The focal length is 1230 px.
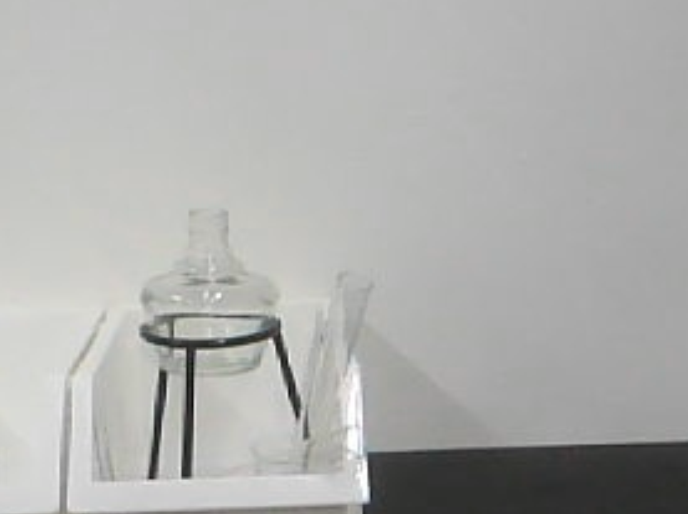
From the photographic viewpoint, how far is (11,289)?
0.81 m

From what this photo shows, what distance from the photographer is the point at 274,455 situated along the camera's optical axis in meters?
0.71

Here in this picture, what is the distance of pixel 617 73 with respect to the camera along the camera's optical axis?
0.82 metres

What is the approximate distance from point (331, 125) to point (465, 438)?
236 mm

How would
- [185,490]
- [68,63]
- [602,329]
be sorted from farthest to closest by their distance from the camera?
[602,329] > [68,63] > [185,490]

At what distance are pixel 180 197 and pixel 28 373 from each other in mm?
157

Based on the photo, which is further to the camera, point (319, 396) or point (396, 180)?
point (396, 180)

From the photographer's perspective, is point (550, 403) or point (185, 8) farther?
point (550, 403)

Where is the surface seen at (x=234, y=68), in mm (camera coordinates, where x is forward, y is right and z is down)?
(796, -71, -123)

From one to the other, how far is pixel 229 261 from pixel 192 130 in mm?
151

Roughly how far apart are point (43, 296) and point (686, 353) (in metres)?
0.44

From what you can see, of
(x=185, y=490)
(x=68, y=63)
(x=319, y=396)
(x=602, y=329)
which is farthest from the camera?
(x=602, y=329)

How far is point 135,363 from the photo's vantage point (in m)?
0.77

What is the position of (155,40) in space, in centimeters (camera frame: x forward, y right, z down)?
(78.9, -12.2, -14.0)

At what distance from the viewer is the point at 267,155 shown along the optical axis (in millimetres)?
808

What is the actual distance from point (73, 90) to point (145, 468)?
0.25m

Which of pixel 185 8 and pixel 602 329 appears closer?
pixel 185 8

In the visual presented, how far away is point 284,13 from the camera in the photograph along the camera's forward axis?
79.3cm

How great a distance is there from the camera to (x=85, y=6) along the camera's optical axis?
2.562ft

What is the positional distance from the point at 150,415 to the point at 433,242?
223 millimetres

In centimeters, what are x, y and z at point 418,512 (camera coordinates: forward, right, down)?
(74.2, 4.5, 15.5)

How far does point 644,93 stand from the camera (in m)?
0.82

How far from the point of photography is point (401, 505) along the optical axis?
0.76 metres
